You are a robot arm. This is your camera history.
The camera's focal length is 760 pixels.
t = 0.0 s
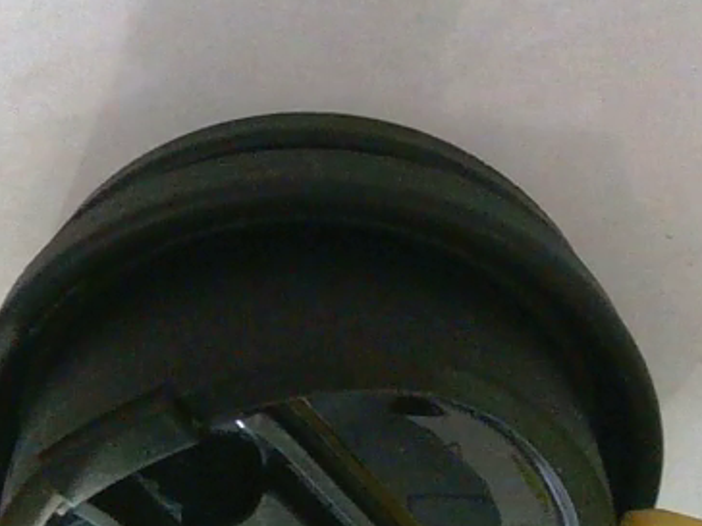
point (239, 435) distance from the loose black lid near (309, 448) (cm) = 0.7
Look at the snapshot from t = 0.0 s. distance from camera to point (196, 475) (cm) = 7.8
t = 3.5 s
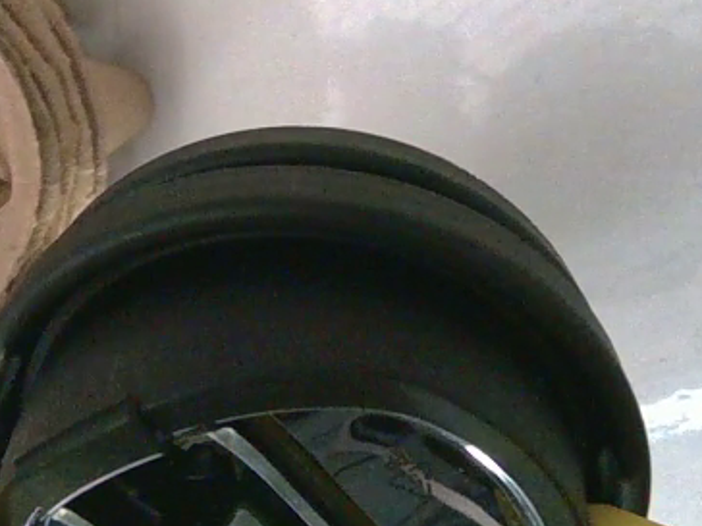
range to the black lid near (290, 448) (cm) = 7.5
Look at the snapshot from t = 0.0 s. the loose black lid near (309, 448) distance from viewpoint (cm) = 7.5
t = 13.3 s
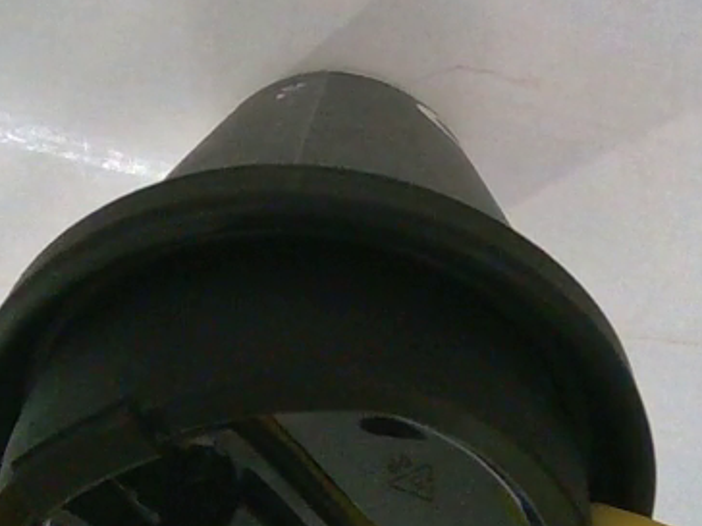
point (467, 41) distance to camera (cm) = 17.7
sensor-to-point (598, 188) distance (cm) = 19.4
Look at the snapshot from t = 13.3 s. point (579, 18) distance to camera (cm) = 17.5
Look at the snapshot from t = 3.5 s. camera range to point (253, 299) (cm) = 7.5
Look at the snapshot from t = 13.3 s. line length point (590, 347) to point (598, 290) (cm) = 13.1
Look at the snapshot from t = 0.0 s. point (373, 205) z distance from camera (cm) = 8.0
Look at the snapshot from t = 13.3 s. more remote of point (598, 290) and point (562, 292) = point (598, 290)
